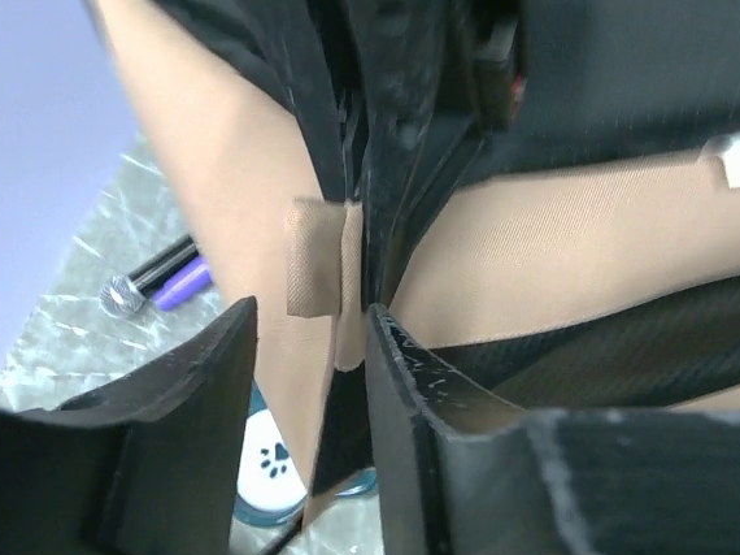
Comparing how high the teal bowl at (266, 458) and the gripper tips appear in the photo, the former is lower.
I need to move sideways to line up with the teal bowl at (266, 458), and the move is 60 millimetres to the left.
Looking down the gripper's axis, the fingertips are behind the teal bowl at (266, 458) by 81 millimetres.
